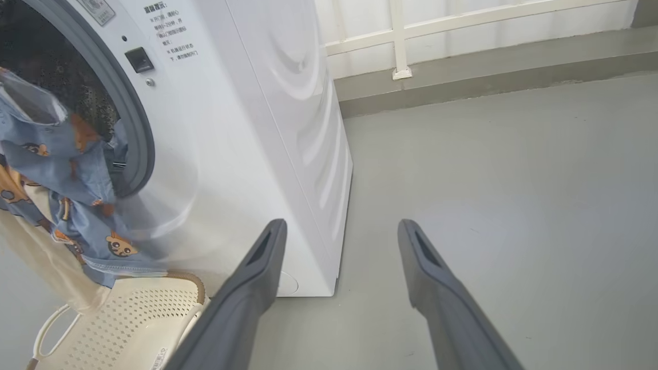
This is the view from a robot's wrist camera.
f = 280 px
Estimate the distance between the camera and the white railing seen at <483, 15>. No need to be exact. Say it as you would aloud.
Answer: eight hundred fifty millimetres
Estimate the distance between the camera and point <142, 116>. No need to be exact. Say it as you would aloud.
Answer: three hundred fifteen millimetres
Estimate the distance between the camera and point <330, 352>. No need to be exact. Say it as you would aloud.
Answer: four hundred twenty-six millimetres
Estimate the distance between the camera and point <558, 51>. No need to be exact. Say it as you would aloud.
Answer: eight hundred forty-six millimetres
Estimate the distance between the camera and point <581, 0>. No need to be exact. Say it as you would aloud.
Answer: seven hundred eighty-one millimetres
